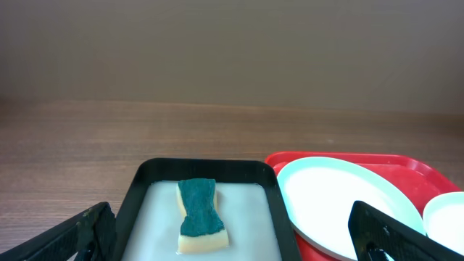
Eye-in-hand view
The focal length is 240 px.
Is the red tray at [421, 182] to your left, gripper-wise? Return a boolean.
False

From the fingertips, how far forward (along the gripper axis) is the glossy round plate at [324, 182] in centimetres?
~23.0 cm.

How far is the sponge at [204, 238] in front of your fingers, counting only the gripper's forward direction in centimetres?
~10.3 cm.

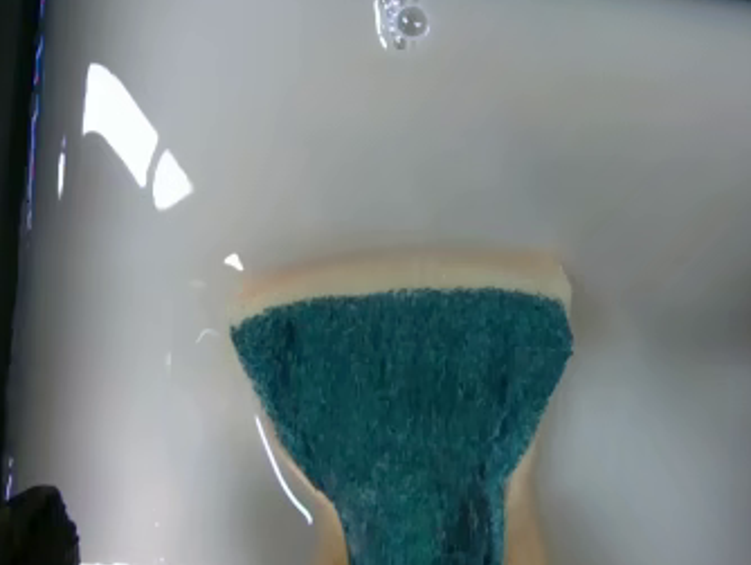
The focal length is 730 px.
From the fingertips, how far forward (along the gripper axis) is the sponge at [403, 347] in centimetres?
~2.1 cm.

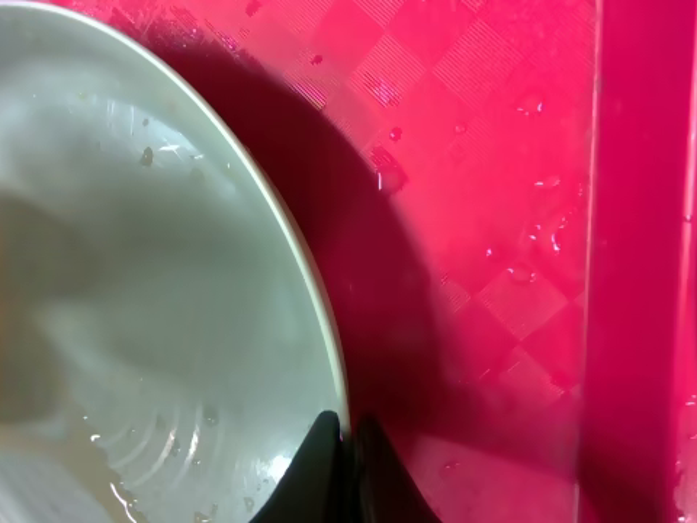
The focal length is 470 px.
From the fingertips, how far forward (along the gripper axis) is the glossy round plate at [140, 372] in centimetres?
~2.7 cm.

